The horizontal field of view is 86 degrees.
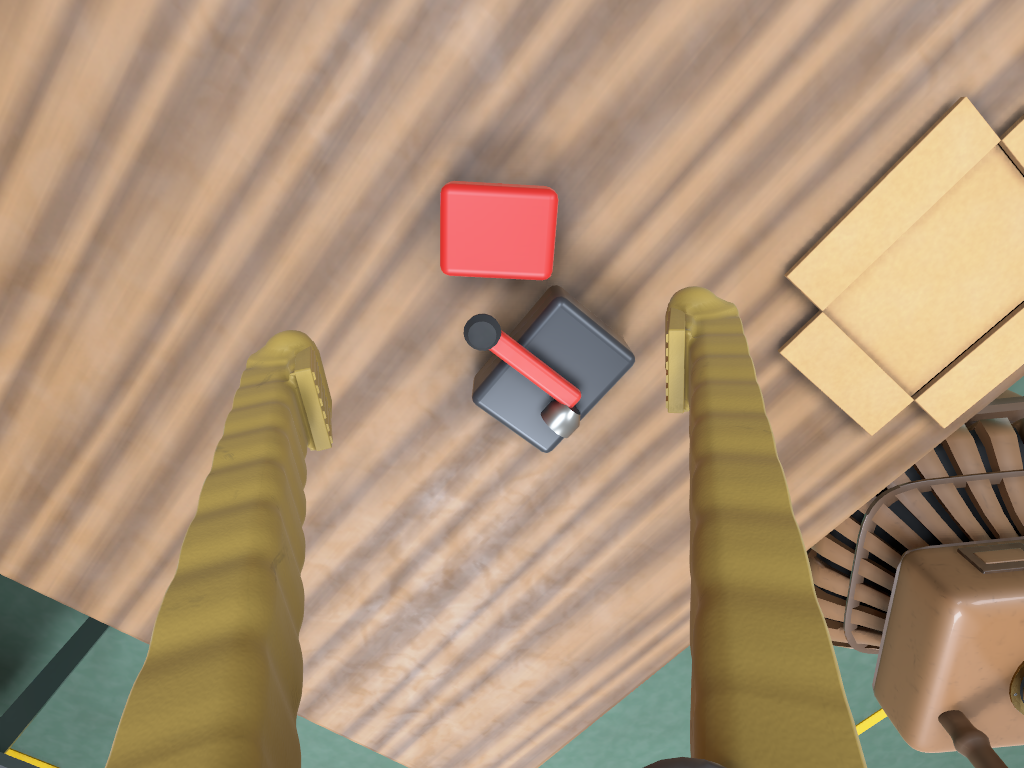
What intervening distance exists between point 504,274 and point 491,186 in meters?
0.066

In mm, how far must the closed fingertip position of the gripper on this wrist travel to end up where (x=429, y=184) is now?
273

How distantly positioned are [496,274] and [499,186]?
65 millimetres

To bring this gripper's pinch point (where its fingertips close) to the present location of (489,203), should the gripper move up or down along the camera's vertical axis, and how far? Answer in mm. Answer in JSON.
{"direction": "up", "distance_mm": 122}

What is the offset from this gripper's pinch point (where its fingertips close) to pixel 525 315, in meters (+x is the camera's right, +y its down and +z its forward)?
(0.020, -0.049, 0.264)

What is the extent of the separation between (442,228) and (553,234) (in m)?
0.085

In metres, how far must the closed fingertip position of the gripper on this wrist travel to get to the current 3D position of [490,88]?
0.290

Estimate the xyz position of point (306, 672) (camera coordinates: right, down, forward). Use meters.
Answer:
(-0.249, 0.349, 0.664)

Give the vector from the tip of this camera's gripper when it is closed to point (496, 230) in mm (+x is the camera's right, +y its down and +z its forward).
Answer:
(-4, -104, 186)

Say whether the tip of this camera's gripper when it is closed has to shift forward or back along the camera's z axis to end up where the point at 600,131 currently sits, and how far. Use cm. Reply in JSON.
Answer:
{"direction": "forward", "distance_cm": 20.6}

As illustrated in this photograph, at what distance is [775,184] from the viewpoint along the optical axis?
1.503 ft

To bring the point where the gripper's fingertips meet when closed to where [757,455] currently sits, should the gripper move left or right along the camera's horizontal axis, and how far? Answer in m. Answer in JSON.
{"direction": "right", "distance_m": 0.060}

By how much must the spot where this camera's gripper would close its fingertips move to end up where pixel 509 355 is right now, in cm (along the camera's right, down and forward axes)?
(0.5, -1.0, 20.5)

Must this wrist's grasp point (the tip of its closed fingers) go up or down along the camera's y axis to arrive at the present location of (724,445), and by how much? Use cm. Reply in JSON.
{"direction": "down", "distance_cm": 2.6}

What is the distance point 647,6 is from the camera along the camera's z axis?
1.336 feet

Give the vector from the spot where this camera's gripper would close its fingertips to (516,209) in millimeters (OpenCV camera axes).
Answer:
(11, -119, 180)

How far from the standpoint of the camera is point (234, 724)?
7.2 centimetres

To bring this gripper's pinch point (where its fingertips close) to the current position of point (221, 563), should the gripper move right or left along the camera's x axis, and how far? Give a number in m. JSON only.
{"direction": "left", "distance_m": 0.047}

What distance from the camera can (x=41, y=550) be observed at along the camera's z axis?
586 mm

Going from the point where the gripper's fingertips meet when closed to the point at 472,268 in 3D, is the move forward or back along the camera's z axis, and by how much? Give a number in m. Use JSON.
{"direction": "forward", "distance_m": 0.197}
